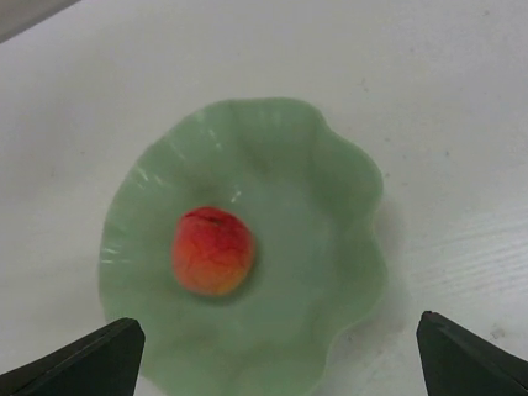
### Which would take more wrapping paper to cover completely, the bowl at pixel (305, 186) or the peach?
The bowl.

### To describe the bowl at pixel (305, 186) compared to the peach in real life, which word is inaccurate, bigger or smaller?
Smaller.

